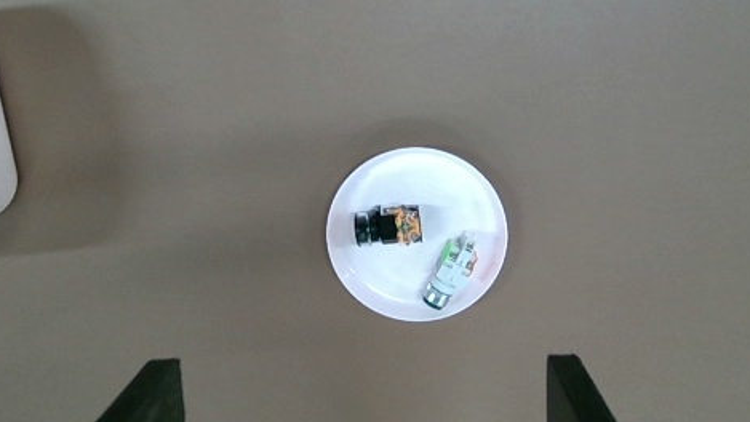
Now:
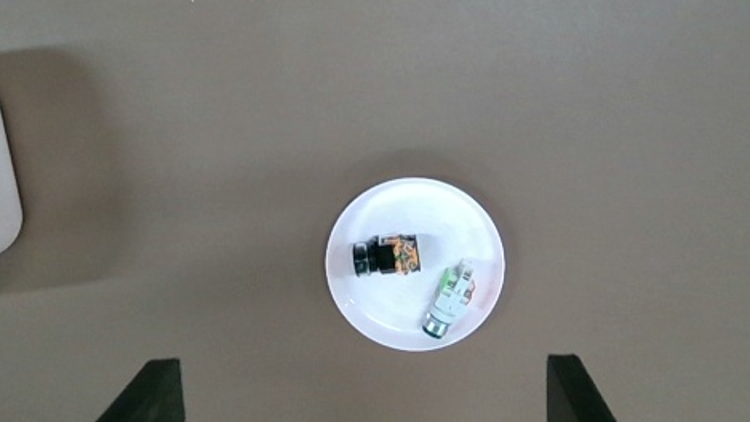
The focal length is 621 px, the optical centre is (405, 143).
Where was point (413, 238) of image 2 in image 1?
[415, 209]
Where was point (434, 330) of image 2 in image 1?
[434, 301]
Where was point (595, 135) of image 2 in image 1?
[603, 107]
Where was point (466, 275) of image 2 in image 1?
[468, 247]
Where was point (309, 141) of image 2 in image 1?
[311, 108]
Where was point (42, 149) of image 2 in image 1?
[37, 111]
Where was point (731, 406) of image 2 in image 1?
[728, 381]
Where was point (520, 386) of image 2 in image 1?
[519, 357]
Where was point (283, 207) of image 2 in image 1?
[284, 174]
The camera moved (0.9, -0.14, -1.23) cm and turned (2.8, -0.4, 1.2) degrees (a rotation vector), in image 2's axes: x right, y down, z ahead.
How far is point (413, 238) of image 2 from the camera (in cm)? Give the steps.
Match in image 1: (415, 209)
Lens distortion: small
Without the rotation = (415, 209) rotated by (-2.8, 0.4, -1.2) degrees = (421, 240)
Shift in x = 421 - 413 = 8 px, too small to triangulate
Estimated depth ≈ 64.0 cm
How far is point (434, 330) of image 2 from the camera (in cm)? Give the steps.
Match in image 1: (434, 301)
Lens distortion: small
Without the rotation = (434, 301) rotated by (-2.8, 0.4, -1.2) degrees = (442, 333)
Shift in x = 442 - 434 = 8 px, too small to triangulate
Estimated depth ≈ 63.8 cm
